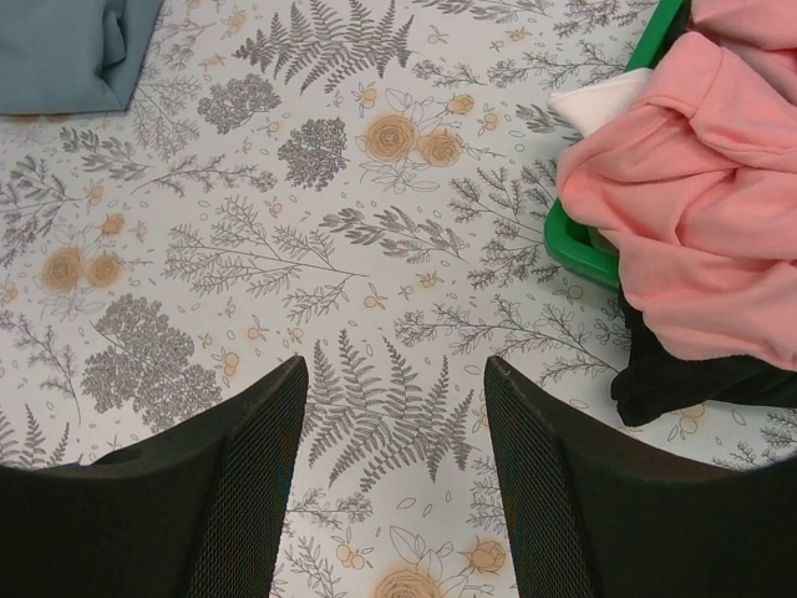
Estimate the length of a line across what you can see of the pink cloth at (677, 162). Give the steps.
Real size: about 13.9 cm
Edges: (677, 41), (677, 356)
Size in the image = 356 - 41 = 315 px
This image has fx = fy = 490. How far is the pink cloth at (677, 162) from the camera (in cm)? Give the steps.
Distance from the camera = focal length * real size / size in the image = 490 * 13.9 / 315 = 21.6 cm
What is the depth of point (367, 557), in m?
0.30
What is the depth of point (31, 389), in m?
0.38
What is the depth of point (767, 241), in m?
0.19
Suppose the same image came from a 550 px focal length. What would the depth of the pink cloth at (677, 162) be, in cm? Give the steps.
Distance from the camera = focal length * real size / size in the image = 550 * 13.9 / 315 = 24.3 cm
